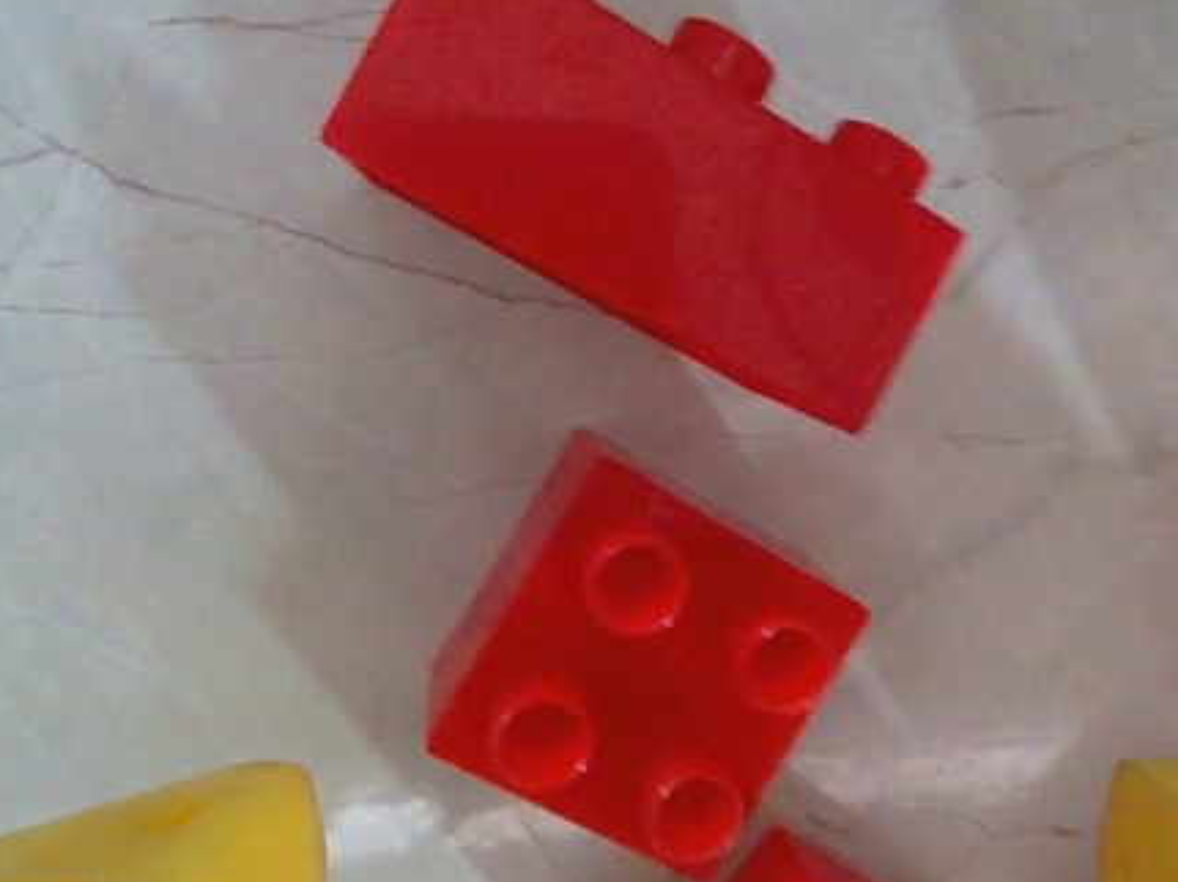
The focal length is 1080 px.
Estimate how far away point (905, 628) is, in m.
0.126
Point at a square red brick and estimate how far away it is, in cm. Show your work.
Location: (645, 656)
Edges: (551, 810), (725, 521)
Span in pixels = sqrt((725 - 551)^2 + (810 - 521)^2) = 337 px
Actual span ≈ 3.1 cm
Distance from the camera = focal length * actual span / span in pixels = 1080 * 3.1 / 337 = 9.9 cm
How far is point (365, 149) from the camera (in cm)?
7.8
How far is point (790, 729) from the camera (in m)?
0.102
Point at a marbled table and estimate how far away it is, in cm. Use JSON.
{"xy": [171, 436], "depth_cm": 10.7}
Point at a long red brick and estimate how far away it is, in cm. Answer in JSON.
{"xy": [642, 204], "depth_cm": 8.2}
